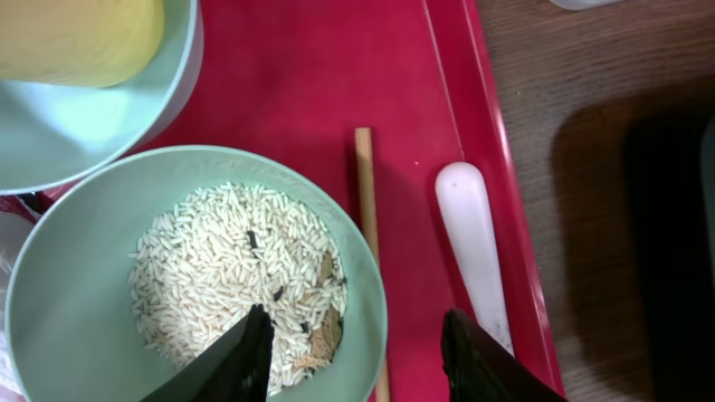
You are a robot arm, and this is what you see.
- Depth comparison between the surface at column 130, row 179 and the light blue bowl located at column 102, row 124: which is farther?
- The light blue bowl located at column 102, row 124
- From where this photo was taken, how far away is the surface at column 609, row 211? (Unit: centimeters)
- About 18.1 cm
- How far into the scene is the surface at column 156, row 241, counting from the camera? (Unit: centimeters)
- About 15.3 cm
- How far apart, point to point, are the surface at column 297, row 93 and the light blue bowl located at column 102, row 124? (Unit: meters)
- About 0.081 m
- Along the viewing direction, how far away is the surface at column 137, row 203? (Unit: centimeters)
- About 13.7 cm
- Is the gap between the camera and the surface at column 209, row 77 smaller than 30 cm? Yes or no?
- Yes
